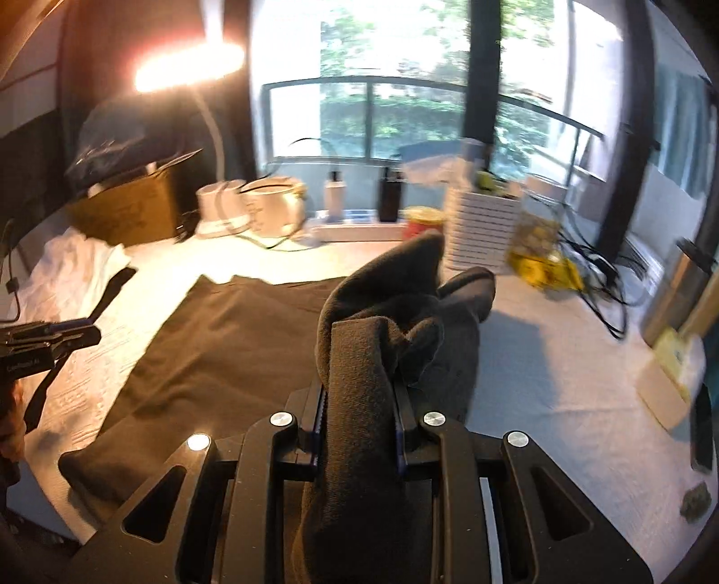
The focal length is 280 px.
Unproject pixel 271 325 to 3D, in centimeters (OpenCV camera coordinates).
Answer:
(-8.3, 3.1, 26.6)

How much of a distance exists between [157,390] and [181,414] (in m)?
0.040

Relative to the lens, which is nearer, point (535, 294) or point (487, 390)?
point (487, 390)

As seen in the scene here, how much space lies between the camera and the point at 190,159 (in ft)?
1.355

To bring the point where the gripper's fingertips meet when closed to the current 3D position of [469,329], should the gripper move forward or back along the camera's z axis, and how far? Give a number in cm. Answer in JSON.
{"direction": "forward", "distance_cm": 2.7}

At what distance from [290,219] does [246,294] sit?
0.159 metres

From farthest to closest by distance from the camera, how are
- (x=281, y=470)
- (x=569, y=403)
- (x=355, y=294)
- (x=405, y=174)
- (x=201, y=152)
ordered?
(x=201, y=152) → (x=405, y=174) → (x=569, y=403) → (x=355, y=294) → (x=281, y=470)

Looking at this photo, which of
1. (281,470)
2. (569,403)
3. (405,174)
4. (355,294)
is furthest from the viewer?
(405,174)

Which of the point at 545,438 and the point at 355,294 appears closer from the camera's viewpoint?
the point at 355,294

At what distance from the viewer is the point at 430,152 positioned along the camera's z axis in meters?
0.338

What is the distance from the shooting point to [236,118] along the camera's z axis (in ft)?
1.361

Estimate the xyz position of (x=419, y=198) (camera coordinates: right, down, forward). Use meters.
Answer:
(0.104, -0.155, 0.427)

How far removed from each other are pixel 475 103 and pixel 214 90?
466 mm

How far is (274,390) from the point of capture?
0.217 meters

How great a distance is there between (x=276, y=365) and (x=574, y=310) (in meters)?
0.381

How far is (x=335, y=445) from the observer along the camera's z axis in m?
0.073

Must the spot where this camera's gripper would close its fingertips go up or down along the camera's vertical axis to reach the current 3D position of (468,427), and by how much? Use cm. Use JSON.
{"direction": "down", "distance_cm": 7.2}

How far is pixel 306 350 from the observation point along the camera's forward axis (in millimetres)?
254

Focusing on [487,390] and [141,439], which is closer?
[141,439]

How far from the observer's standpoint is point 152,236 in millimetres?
413

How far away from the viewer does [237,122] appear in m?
0.420

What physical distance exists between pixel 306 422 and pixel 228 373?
0.171m

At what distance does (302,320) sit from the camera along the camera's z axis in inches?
11.19

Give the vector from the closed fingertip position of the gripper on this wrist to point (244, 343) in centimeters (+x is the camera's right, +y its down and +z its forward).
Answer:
(-10.5, 1.0, 11.3)

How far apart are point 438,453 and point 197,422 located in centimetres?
19.6

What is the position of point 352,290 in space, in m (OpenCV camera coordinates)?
(-0.001, -0.001, 0.123)

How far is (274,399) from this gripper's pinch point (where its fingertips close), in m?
0.117
